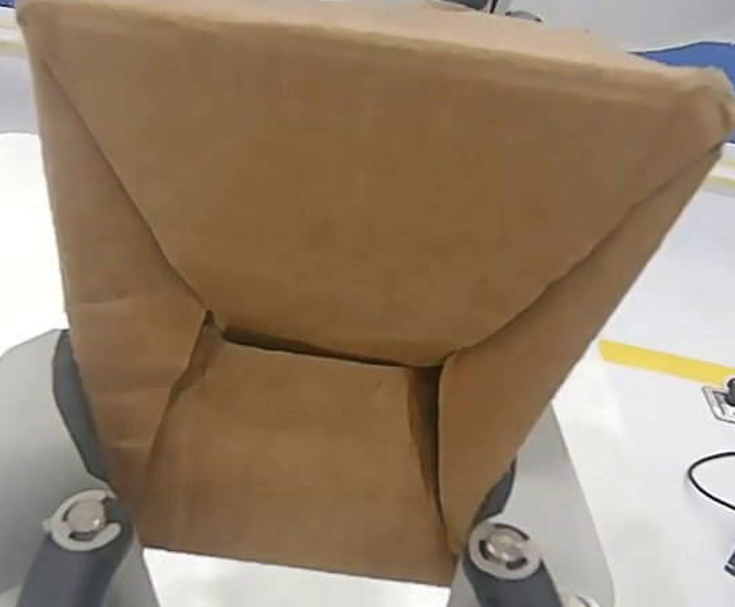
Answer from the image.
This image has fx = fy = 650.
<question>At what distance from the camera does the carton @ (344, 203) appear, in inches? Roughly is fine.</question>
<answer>3 in</answer>
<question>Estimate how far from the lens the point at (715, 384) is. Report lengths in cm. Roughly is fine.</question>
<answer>166 cm</answer>
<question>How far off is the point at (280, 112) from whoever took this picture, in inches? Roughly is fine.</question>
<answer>3 in</answer>
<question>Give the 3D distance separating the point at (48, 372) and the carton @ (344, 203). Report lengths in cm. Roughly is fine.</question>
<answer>6 cm</answer>
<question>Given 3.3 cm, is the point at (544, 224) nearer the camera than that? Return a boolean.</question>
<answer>False</answer>
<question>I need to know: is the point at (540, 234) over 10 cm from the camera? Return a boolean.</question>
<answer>False</answer>
